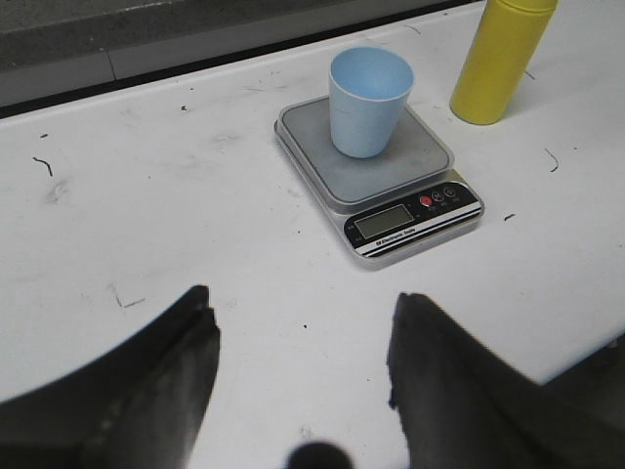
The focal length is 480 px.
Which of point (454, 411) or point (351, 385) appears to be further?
point (351, 385)

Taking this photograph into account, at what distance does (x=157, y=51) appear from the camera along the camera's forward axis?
1.831 ft

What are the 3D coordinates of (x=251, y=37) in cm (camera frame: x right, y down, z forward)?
(-7.8, -22.0, 60.5)

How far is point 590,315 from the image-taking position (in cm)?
42.3

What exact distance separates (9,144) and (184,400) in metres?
0.509

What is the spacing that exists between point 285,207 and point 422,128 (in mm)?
167

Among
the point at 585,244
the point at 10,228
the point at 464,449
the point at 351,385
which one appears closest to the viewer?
the point at 464,449

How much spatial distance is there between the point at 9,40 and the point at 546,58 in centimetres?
64.9

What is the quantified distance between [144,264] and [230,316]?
0.308 ft

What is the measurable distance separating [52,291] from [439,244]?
0.345 m

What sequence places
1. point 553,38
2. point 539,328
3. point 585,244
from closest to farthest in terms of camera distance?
point 539,328
point 585,244
point 553,38

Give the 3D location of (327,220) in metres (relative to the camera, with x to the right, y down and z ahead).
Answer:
(0.014, 0.007, 0.468)

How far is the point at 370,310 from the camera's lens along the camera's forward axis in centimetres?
41.1

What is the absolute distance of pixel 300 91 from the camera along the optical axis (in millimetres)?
587

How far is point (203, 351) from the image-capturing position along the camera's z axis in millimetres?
107

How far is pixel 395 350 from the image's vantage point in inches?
4.75

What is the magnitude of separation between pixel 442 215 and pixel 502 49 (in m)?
0.186

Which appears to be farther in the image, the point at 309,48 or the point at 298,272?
the point at 309,48

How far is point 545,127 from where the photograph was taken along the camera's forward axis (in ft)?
1.887

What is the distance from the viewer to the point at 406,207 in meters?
0.456

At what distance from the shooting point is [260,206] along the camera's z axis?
472 mm

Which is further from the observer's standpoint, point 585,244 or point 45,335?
point 585,244

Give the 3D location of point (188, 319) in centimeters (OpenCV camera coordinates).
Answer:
(-2.6, 2.2, 9.9)
